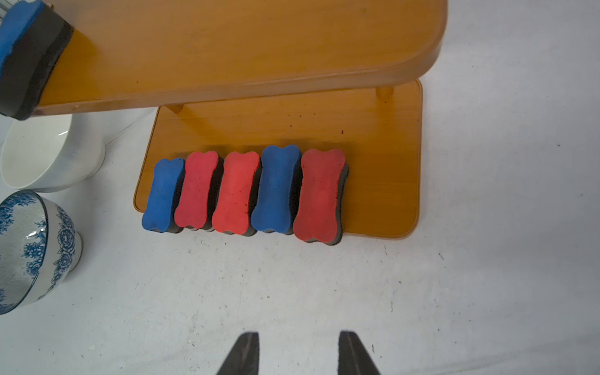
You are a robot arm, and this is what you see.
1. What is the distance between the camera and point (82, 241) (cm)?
33.8
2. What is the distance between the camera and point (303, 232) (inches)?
8.5
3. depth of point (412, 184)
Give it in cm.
22.1
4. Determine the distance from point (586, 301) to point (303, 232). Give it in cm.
18.6
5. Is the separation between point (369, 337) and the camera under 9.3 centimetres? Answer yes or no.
No
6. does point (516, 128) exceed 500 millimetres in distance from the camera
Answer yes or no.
No
